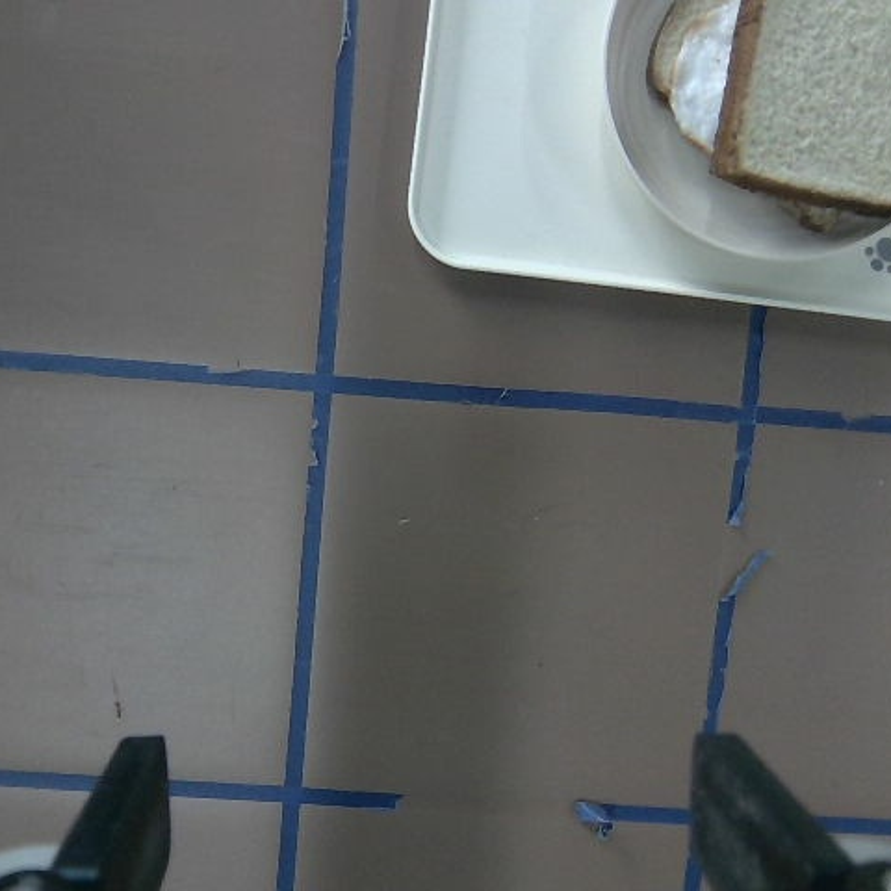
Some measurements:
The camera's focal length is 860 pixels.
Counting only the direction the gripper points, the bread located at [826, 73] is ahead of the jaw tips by 301 millimetres.
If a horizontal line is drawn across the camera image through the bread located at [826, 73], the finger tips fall below it.
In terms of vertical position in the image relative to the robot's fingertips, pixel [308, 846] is further down.
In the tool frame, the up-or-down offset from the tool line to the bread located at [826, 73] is 215 millimetres up.
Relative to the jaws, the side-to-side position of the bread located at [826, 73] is 223 millimetres to the right.
